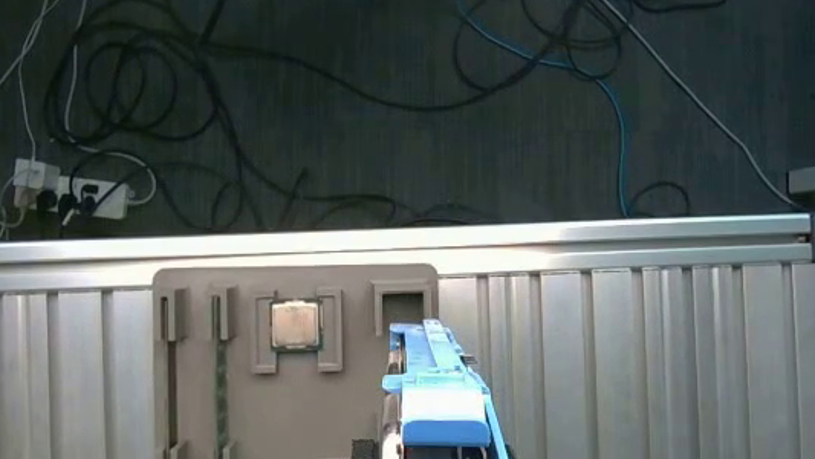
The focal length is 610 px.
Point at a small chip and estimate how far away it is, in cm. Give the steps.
Pixel: (297, 331)
Opposite edges: (295, 300), (295, 349)
Apparent span = 349 − 300 = 49 px
Physical span ≈ 3.4 cm
Depth = focal length × physical span ÷ apparent span = 610 × 3.4 ÷ 49 = 42.3 cm
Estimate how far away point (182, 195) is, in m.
1.226
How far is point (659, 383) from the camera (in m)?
0.449
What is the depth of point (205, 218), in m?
1.226
